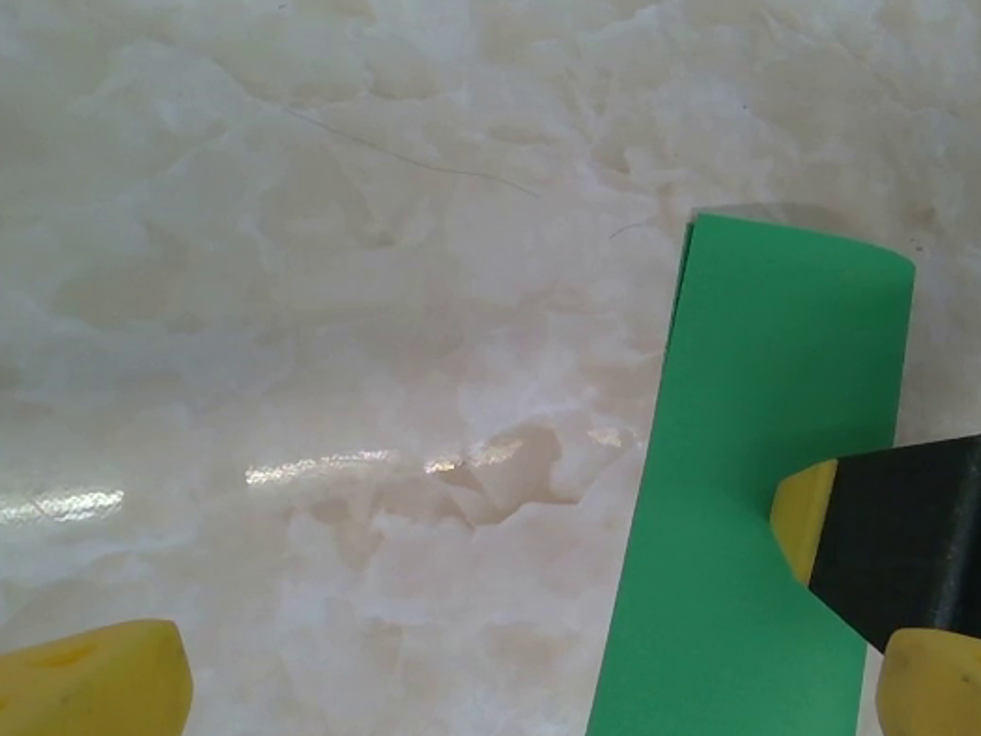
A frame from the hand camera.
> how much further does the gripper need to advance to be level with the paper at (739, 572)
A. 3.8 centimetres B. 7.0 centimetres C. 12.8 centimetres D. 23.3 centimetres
C
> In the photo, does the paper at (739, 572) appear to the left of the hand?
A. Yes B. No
B
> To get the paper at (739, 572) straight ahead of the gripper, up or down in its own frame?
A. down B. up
A
